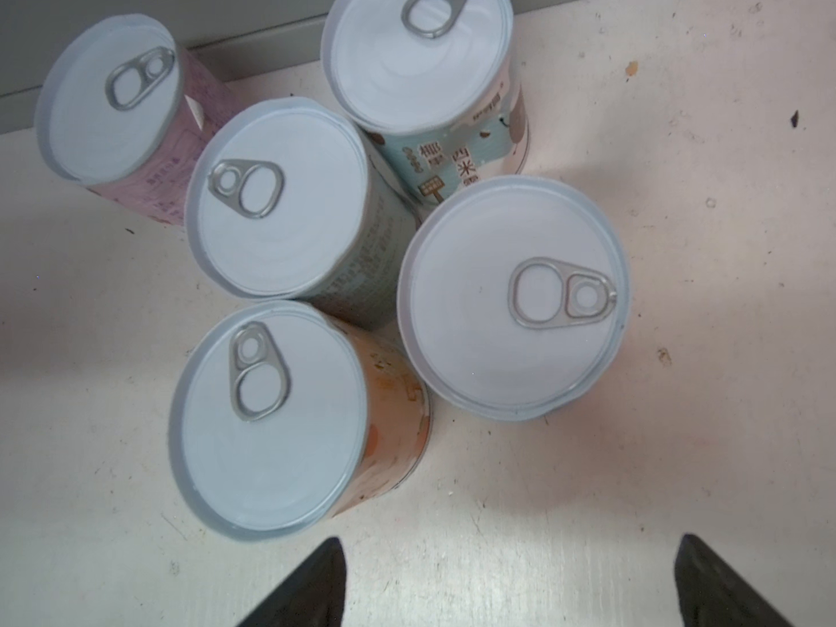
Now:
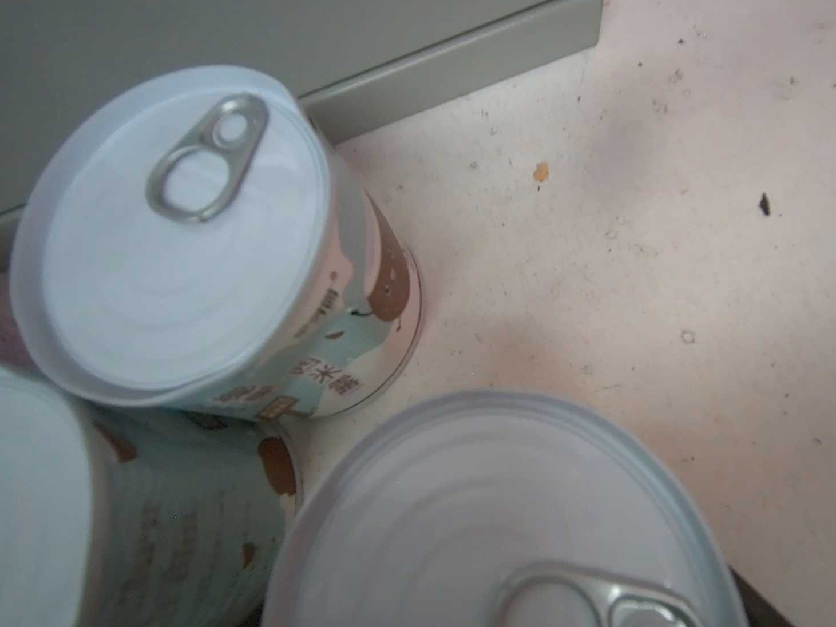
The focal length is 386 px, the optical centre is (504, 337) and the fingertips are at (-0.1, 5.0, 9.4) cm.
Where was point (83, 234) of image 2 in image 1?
[359, 33]
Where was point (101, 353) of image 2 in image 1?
[363, 102]
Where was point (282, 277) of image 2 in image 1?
[475, 78]
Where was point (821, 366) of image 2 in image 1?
[800, 238]
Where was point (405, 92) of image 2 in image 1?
out of view
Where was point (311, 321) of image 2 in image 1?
[483, 111]
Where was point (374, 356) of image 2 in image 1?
[496, 166]
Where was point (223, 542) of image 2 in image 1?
[398, 244]
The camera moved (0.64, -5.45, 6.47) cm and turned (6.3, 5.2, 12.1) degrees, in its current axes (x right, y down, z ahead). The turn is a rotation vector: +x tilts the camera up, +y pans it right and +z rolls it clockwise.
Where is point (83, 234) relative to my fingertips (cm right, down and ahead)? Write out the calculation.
Same point in image 1: (359, 33)
Lens distortion: small
With the camera's turn undone = (359, 33) rotated by (-6.3, -5.2, -12.1) degrees = (274, 123)
Parallax in x = 274 - 83 = 191 px
Pixels from centre = 274 - 504 = -230 px
Depth = (focal length * move right - pixels from centre * move ahead) / parallax = (386 * 0.64 - (-230) * 6.47) / 191 = (247.04 - (-1488.1)) / 191 = 1735.14 / 191 = 9.1 cm
Right of the camera = (x - centre x) * depth / focal length = (83 - 504) * 9.1 / 386 = -9.9 cm
Down from the camera = (y - centre y) * depth / focal length = (234 - 337) * 9.1 / 386 = -2.4 cm
From the fingertips = (right, down, depth) - fingertips = (-9.9, -2.4, 9.1) - (-0.1, 5.0, 9.4) = (-9.8, -7.4, -0.3) cm
Between the fingers? no
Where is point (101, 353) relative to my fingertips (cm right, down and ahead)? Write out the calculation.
Same point in image 1: (363, 102)
Lens distortion: small
With the camera's turn undone = (363, 102) rotated by (-6.3, -5.2, -12.1) degrees = (289, 185)
Parallax in x = 289 - 101 = 188 px
Pixels from centre = 289 - 504 = -215 px
Depth = (focal length * move right - pixels from centre * move ahead) / parallax = (386 * 0.64 - (-215) * 6.47) / 188 = (247.04 - (-1391.05)) / 188 = 1638.09 / 188 = 8.7 cm
Right of the camera = (x - centre x) * depth / focal length = (101 - 504) * 8.7 / 386 = -9.1 cm
Down from the camera = (y - centre y) * depth / focal length = (353 - 337) * 8.7 / 386 = 0.4 cm
From the fingertips = (right, down, depth) - fingertips = (-9.1, 0.4, 8.7) - (-0.1, 5.0, 9.4) = (-9.0, -4.6, -0.7) cm
Between the fingers? no
